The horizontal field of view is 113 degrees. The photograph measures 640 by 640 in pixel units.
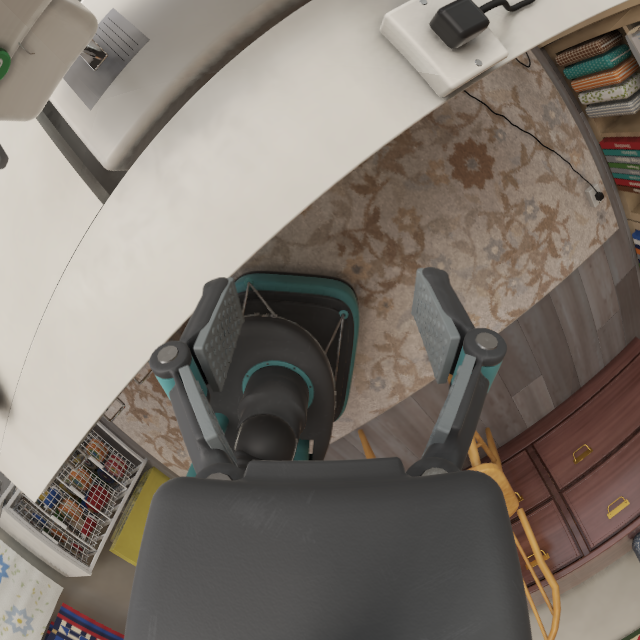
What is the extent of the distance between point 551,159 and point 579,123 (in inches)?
8.92

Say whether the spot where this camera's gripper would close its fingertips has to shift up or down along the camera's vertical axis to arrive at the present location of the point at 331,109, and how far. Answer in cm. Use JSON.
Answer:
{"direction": "up", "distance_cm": 14.4}

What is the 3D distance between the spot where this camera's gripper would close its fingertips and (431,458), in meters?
0.083

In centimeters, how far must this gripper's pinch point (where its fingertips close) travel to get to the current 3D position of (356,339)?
83.8

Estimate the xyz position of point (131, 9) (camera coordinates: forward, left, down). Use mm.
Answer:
(152, 163, -268)

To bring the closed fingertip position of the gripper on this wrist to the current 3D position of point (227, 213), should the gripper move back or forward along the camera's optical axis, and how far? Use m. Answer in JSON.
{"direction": "forward", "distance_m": 0.096}

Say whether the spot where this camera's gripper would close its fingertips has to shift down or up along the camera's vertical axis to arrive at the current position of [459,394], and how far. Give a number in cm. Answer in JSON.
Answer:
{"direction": "down", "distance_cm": 2.7}

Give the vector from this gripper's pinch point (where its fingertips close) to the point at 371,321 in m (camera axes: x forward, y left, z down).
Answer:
(0.952, -0.172, 0.012)

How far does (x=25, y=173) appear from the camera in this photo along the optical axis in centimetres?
20.9

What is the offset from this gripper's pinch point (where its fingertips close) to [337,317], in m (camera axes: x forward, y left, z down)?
(0.754, -0.045, 0.000)

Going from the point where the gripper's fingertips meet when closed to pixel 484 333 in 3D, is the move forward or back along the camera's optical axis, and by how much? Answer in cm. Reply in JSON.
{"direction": "back", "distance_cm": 4.0}

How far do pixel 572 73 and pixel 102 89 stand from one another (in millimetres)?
1265

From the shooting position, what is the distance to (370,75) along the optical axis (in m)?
0.187

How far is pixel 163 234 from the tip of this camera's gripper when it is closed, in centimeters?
17.8

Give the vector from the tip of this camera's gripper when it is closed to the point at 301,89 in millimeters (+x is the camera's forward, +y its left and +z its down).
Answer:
(57, 16, -159)

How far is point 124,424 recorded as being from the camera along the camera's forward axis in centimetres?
134.9

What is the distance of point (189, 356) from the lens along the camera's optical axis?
0.100 metres

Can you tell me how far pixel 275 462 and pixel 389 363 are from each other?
1.131 meters

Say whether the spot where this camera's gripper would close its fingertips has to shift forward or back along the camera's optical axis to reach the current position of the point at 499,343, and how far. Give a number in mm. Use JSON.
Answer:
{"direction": "back", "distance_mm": 43}

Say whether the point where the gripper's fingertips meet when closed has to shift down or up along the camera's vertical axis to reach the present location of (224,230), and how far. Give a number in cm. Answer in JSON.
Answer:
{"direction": "up", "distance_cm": 6.2}
